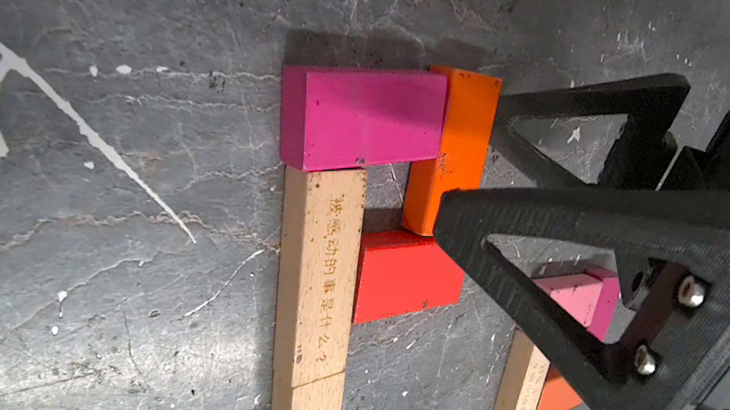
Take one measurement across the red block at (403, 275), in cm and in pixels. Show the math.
Physical size ≈ 3.3 cm
Edge pixels: (395, 231), (411, 312)
Size in the image = sqrt((411 - 395)^2 + (312 - 231)^2) = 83 px
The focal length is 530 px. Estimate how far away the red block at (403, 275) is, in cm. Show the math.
Distance from the camera = focal length * physical size / size in the image = 530 * 3.3 / 83 = 21.1 cm
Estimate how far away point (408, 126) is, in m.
0.185
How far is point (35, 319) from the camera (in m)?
0.144
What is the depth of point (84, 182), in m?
0.141
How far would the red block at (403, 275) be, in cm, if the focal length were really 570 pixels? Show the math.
Distance from the camera = focal length * physical size / size in the image = 570 * 3.3 / 83 = 22.7 cm
